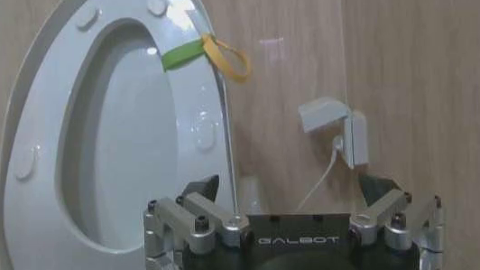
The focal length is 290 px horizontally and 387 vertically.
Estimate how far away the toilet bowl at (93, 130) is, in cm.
48.8
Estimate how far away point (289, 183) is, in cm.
79.2
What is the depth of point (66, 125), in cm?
49.1
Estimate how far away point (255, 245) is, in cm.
12.1
